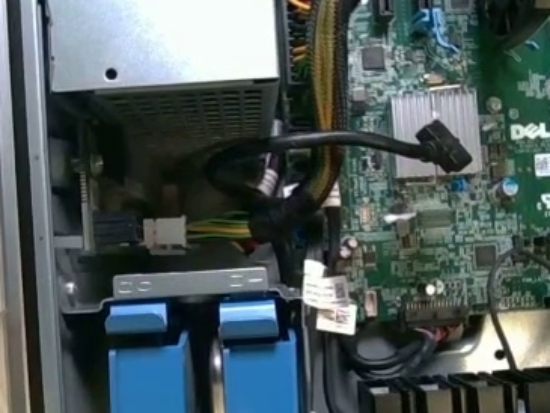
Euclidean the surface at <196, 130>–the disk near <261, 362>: 3.4 inches
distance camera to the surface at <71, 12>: 6.4 inches
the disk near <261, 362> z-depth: 6.4 inches
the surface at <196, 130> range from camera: 8.3 inches
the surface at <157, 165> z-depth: 10.3 inches
